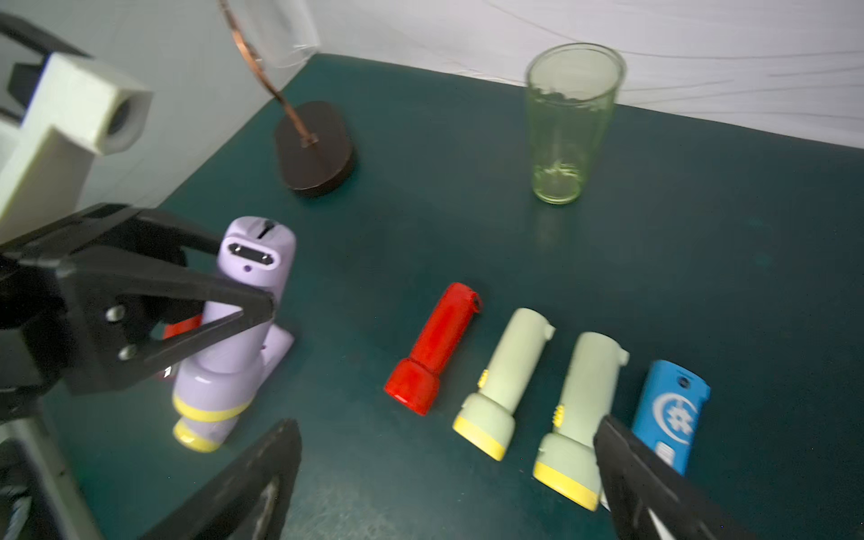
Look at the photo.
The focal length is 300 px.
(1) How far left or right should I steer the arm to line up with the red flashlight at (412,385)?
1. right 1.1 in
2. left 1.1 in
Solution: 2
(2) i need the depth for the red flashlight at (412,385)
1. 10.7 in
2. 16.4 in
Solution: 1
